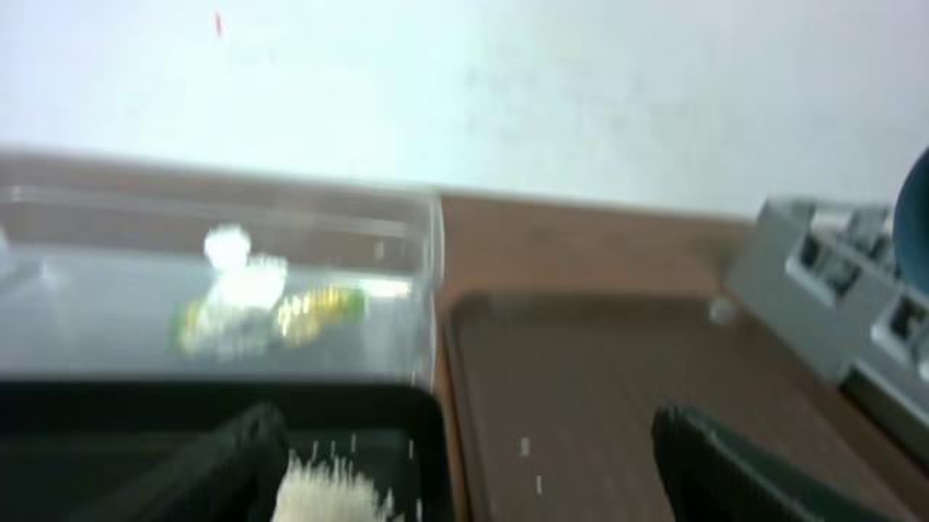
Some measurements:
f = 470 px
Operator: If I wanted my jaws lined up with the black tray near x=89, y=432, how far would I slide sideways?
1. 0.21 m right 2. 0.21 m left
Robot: 2
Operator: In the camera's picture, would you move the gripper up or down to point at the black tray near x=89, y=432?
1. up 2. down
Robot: 2
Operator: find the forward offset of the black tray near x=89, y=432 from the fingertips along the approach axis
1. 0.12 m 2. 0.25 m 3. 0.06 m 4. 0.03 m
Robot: 1
